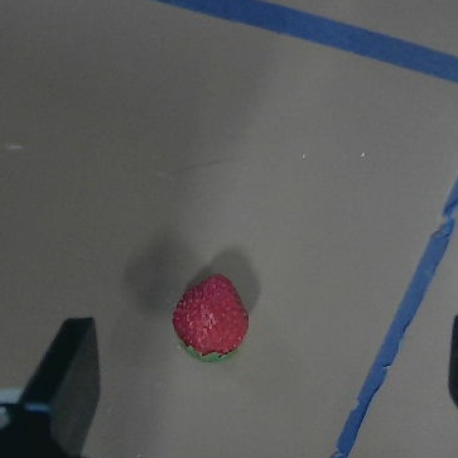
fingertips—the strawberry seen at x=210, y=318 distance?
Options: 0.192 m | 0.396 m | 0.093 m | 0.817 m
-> 0.093 m
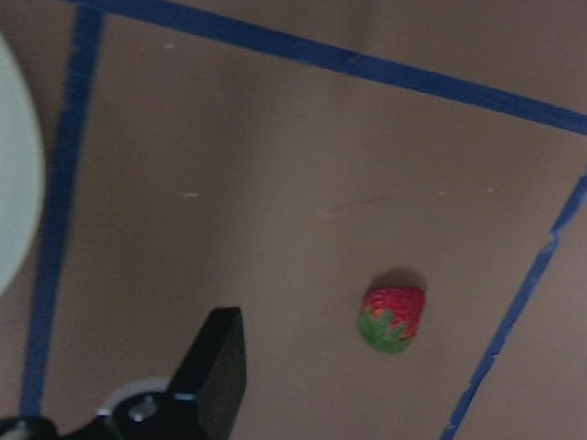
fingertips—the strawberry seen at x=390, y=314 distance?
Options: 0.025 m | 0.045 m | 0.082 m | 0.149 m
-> 0.149 m
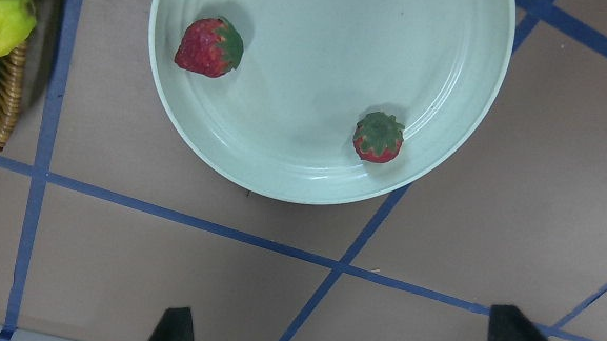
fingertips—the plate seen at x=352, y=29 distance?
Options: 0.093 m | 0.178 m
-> 0.178 m
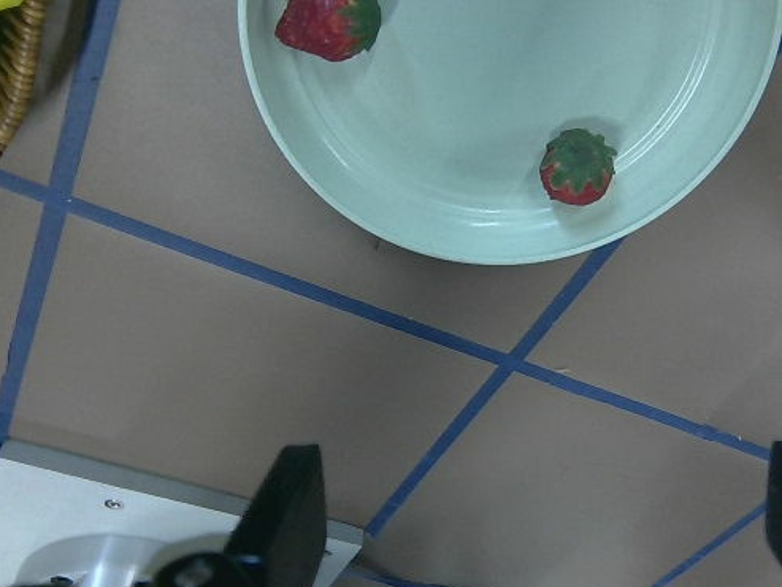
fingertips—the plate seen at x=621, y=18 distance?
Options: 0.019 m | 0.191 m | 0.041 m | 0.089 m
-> 0.191 m
